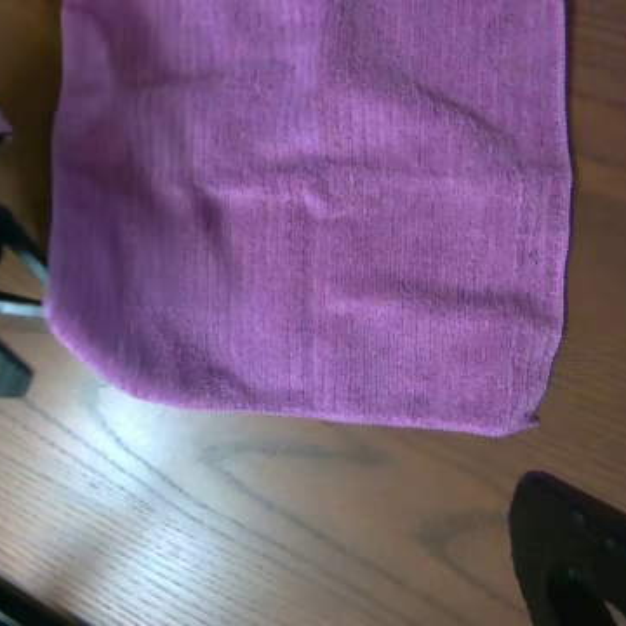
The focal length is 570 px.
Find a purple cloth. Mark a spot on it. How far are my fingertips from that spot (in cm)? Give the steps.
Where the fingertips would meet: pixel (228, 517), depth ≈ 9.5 cm
Purple cloth: pixel (313, 159), depth ≈ 33.9 cm
Ahead = object depth - fingertip depth = 33.9 - 9.5 = 24.4 cm
Right of the fingertips ≈ 5.1 cm
Down from the fingertips ≈ -12.6 cm
Distance = √(ahead² + right² + down²) = √(24.4² + 5.1² + (-12.6)²) = 27.9 cm
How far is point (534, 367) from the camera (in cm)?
31.2
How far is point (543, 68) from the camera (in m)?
0.30
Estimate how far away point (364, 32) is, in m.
0.33
